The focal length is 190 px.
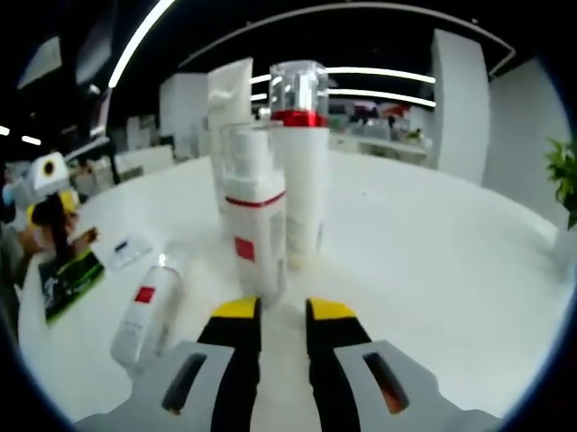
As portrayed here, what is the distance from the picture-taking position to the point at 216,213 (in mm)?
267

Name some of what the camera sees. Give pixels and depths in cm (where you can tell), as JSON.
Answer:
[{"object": "white table", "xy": [433, 270], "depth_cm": 15.0}, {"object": "small white bottle", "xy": [255, 229], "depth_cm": 9.7}, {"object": "small card", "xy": [129, 248], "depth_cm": 18.1}, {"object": "white tube", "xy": [230, 94], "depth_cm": 14.1}, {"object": "green-and-black booklet", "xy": [68, 280]}, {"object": "taller bottle", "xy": [304, 171], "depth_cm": 12.6}]

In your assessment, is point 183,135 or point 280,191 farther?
point 183,135

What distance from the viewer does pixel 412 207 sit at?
28.8cm

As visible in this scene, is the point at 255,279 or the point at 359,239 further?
the point at 359,239

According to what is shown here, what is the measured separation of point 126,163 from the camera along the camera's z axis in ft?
4.596

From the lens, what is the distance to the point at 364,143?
6.771 ft

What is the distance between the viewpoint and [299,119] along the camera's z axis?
0.111 m

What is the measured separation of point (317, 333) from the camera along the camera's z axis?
7.3 cm

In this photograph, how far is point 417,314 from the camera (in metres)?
0.109

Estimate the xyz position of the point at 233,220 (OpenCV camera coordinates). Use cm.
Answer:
(-2.8, 0.3, 10.1)

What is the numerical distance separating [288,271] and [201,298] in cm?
7.9

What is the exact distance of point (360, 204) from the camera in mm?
294

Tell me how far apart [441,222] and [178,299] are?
0.360m

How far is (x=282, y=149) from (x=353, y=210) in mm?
190

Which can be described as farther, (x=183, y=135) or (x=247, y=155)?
(x=183, y=135)

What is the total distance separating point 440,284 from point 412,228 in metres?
0.111

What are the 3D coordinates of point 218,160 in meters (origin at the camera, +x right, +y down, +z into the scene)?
(-0.065, -0.054, 0.172)
